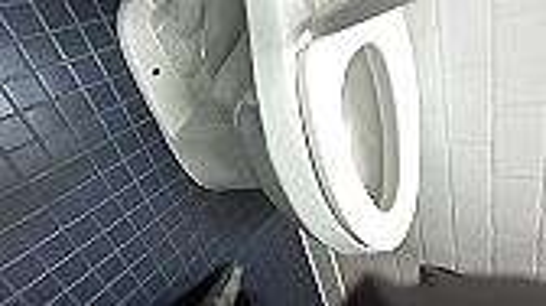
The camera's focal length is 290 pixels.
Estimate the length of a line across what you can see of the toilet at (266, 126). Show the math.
Physical span ≈ 54.2 cm
Edges: (160, 126), (417, 126)
Span in pixels = 417 − 160 = 257 px
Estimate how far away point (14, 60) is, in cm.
49.2
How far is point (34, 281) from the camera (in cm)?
51.7
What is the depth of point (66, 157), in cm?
55.1
